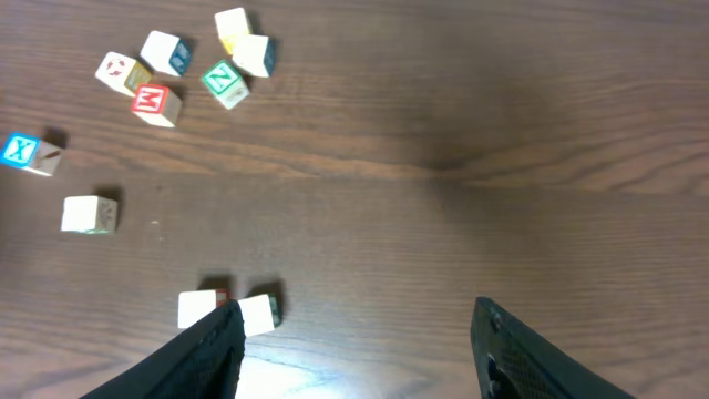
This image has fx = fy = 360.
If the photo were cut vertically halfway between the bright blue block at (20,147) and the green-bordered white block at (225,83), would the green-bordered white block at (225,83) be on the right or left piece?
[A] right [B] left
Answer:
[A] right
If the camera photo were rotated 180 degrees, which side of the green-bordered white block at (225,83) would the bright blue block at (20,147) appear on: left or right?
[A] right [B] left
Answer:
[A] right
